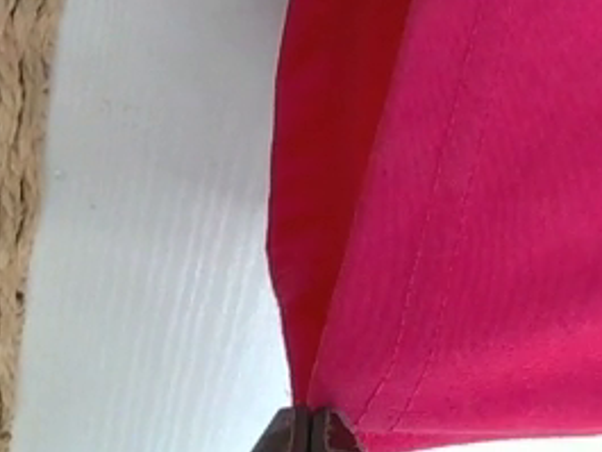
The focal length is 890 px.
Find the difference in distance from the camera, the point at (x=85, y=201) versus the point at (x=557, y=291). [inches] Answer in JSON. -> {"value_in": 1.6}
Is it more than 5.6 inches from the camera to the point at (x=530, y=223)? Answer in JSON. -> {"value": true}
How far away from the viewer does the point at (x=537, y=178) sit in inches? Answer in JSON. -> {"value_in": 9.2}
